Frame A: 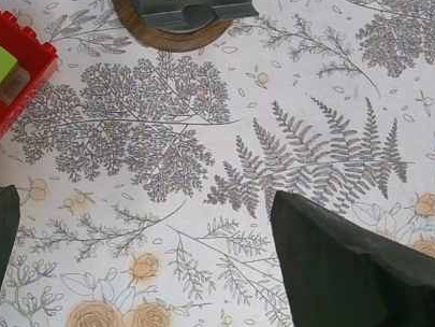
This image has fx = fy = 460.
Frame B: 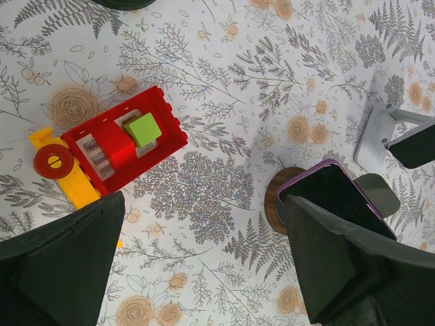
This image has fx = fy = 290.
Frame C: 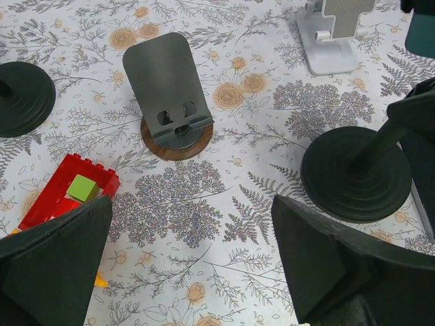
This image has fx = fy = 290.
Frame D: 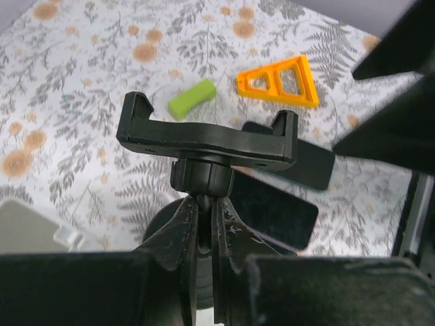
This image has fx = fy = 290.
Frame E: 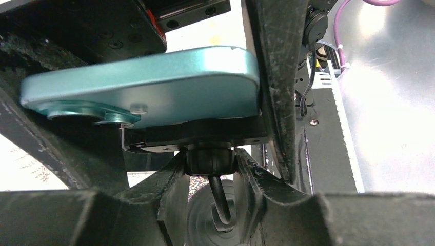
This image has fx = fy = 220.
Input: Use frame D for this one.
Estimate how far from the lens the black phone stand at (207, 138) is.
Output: Approx. 11.1 cm
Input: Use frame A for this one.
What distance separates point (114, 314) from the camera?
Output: Approx. 32.8 cm
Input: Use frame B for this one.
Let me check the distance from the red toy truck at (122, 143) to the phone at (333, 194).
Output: Approx. 21.5 cm
